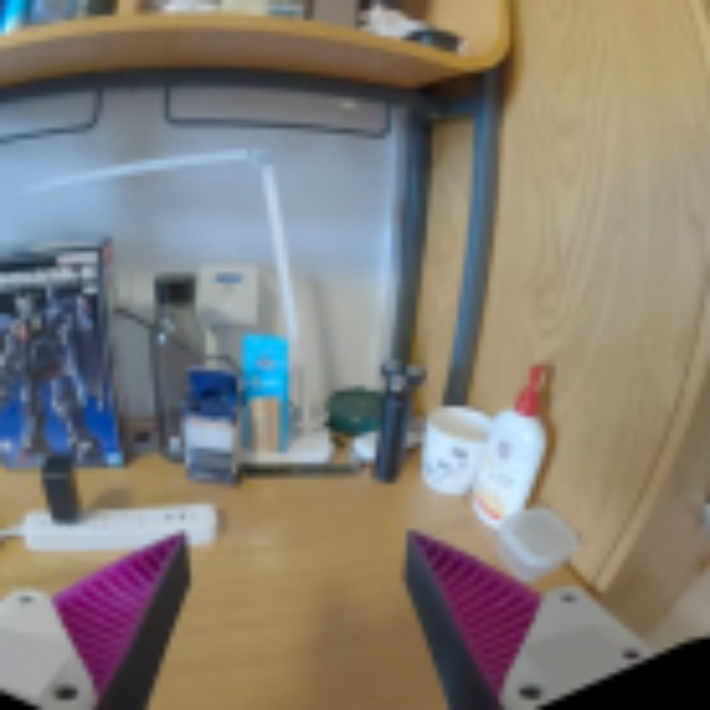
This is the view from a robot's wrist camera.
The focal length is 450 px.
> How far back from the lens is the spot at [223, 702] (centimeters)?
26.8 centimeters
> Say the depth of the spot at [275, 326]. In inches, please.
29.1 inches
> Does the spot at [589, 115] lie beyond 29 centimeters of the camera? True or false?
true
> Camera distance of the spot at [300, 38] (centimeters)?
36.5 centimeters
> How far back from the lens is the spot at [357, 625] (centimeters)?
36.8 centimeters
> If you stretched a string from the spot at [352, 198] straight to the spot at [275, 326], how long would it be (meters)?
0.250 meters
